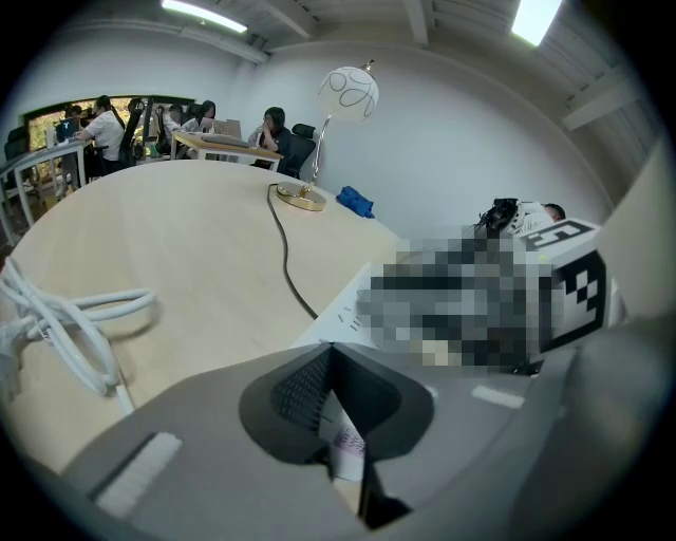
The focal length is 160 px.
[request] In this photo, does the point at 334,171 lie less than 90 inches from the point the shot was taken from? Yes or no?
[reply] Yes
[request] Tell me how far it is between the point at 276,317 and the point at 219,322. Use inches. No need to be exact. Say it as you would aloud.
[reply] Two inches
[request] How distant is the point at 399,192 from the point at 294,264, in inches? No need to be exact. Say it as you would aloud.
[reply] Sixty-four inches
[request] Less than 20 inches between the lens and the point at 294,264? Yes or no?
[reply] Yes
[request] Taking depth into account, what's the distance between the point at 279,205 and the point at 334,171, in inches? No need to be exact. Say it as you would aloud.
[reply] Sixty-five inches
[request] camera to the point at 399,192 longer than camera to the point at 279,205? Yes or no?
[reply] Yes
